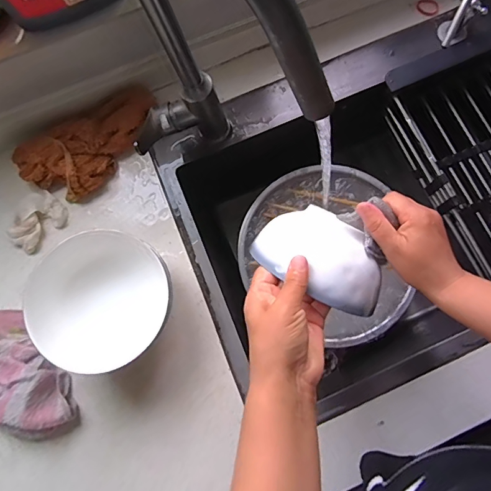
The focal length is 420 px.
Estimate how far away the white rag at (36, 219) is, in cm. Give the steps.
Opposite edges: (14, 245), (63, 200)
Actual size: about 9.2 cm
Size in the image = sqrt((63 - 14)^2 + (245 - 200)^2) = 67 px
Depth = focal length * actual size / size in the image = 420 * 9.2 / 67 = 57.7 cm
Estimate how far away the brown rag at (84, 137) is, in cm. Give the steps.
Opposite edges: (23, 180), (156, 102)
Actual size: about 21.8 cm
Size in the image = sqrt((156 - 23)^2 + (180 - 102)^2) = 154 px
Depth = focal length * actual size / size in the image = 420 * 21.8 / 154 = 59.5 cm
